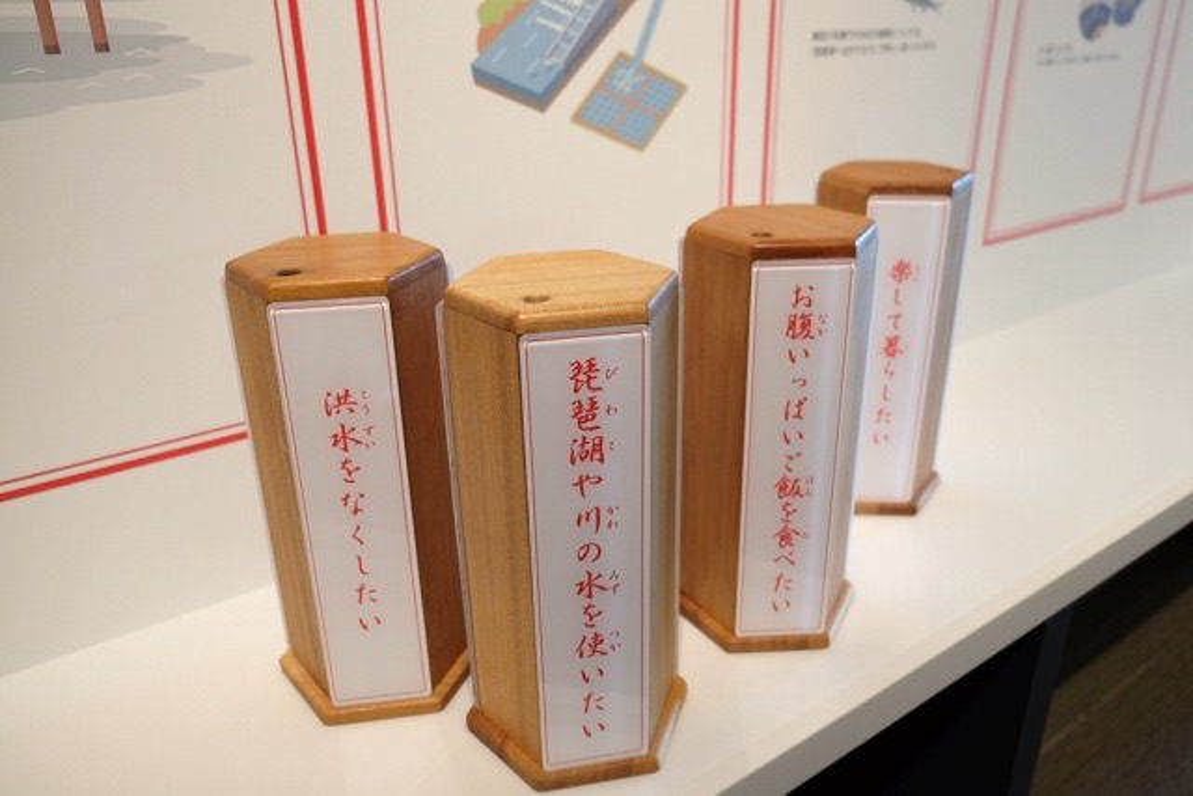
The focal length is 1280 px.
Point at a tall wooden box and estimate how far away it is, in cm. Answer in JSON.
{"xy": [569, 509], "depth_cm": 59.1}
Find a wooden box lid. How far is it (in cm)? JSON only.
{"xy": [560, 291], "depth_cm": 58.2}
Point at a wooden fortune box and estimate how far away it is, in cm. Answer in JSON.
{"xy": [353, 468], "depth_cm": 62.9}
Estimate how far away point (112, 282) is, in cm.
70.4
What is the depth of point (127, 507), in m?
0.748
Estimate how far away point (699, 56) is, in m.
0.892
